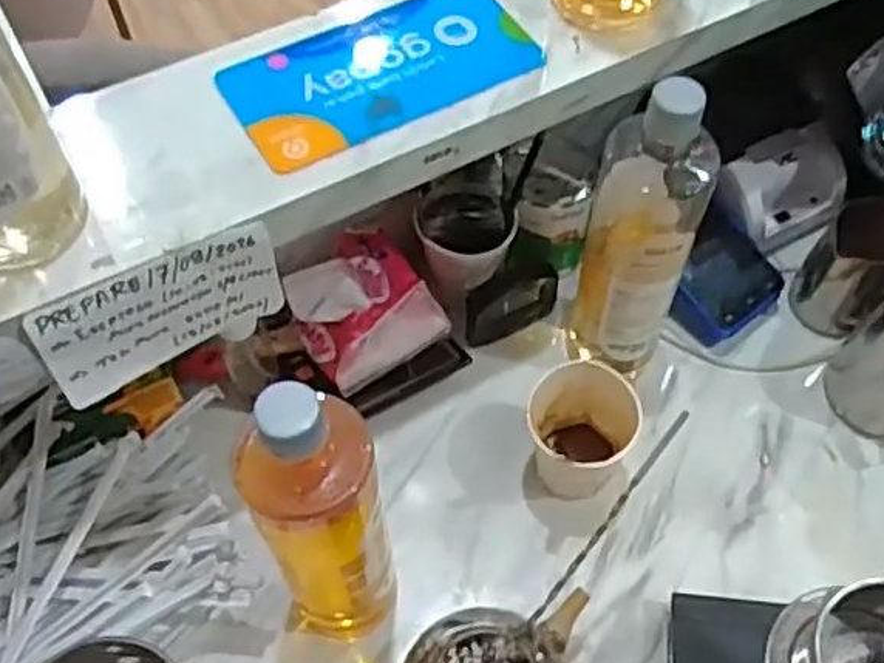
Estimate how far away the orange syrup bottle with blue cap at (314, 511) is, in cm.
51.1
